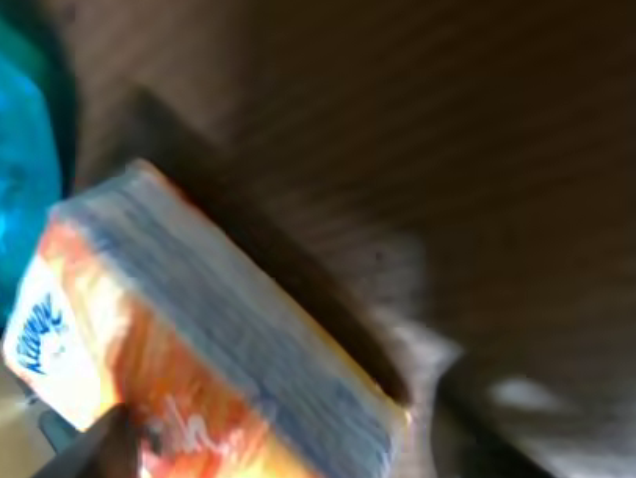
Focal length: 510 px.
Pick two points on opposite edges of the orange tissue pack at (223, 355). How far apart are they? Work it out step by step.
Real size ≈ 3.8 cm
Opposite edges: (141, 443), (284, 292)
Size in pixels = √((284 - 141)² + (443 - 292)²) = 208 px
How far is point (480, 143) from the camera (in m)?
0.072
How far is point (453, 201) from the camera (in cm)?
7.7
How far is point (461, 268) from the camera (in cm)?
8.1
